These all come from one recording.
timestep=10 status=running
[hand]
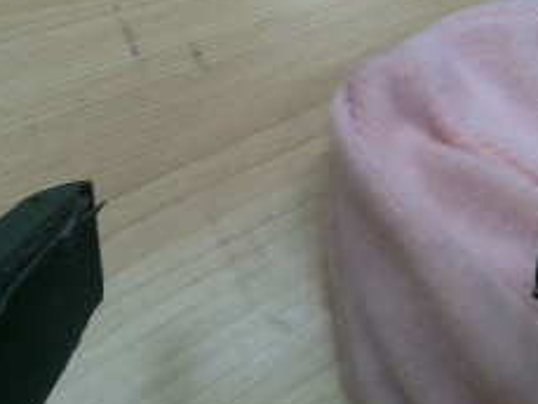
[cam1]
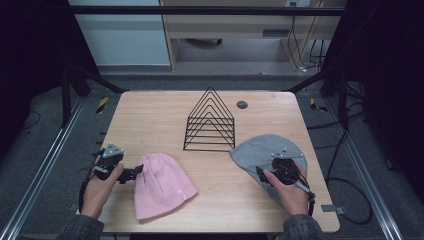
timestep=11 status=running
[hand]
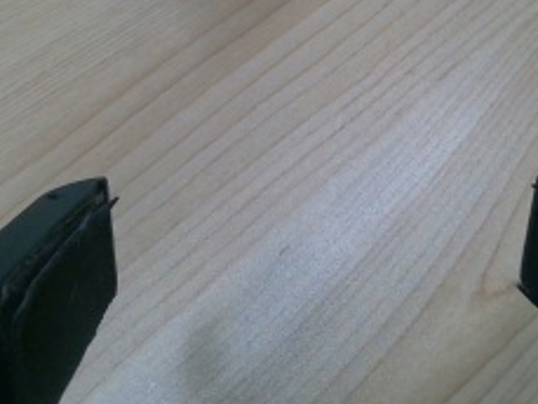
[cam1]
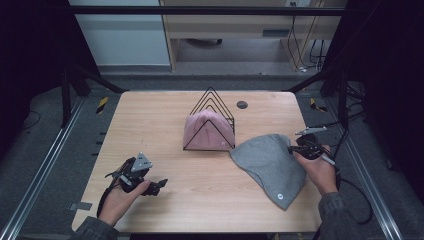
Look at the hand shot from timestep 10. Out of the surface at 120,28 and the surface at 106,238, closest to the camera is the surface at 106,238.
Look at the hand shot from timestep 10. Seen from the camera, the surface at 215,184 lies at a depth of 16.5 cm.
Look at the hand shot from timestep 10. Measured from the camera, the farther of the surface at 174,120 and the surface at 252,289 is the surface at 174,120.
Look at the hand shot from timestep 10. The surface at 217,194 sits 16.4 cm from the camera.
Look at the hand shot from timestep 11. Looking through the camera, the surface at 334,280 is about 15.1 cm away.
